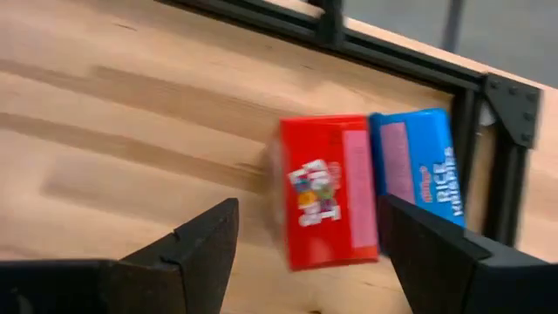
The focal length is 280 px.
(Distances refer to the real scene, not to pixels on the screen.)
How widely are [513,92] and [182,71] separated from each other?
31.1 cm

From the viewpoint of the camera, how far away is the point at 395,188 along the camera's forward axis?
0.434 feet

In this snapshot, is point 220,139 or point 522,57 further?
point 522,57

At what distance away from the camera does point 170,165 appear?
0.24 m

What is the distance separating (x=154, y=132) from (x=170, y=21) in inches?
3.94

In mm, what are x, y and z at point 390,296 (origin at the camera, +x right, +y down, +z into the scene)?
(96, 126, 256)

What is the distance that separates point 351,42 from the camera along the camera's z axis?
0.839 feet

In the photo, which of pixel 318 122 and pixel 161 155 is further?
pixel 161 155

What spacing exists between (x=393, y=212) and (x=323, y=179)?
4.2cm

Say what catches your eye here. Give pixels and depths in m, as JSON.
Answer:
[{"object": "red cereal box", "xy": [330, 191], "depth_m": 0.128}]

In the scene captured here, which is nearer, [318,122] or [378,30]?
[318,122]

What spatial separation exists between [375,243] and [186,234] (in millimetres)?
89

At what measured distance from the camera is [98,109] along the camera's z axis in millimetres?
233

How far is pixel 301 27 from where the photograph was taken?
25.5 cm

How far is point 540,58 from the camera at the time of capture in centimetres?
141.3

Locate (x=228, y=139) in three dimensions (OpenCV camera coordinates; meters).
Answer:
(-0.049, -0.015, 0.247)

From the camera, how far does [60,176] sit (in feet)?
0.74

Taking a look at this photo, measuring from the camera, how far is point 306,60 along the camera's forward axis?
26.5cm
